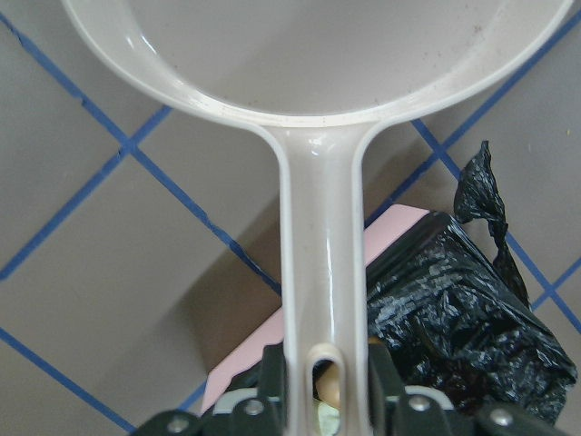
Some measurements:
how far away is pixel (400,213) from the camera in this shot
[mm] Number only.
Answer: 403
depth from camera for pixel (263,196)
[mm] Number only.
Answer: 430
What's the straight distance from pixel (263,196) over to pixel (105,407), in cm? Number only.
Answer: 28.6
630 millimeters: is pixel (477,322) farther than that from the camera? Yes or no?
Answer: no
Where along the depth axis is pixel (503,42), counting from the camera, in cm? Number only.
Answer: 17.9
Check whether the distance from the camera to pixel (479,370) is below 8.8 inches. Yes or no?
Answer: no
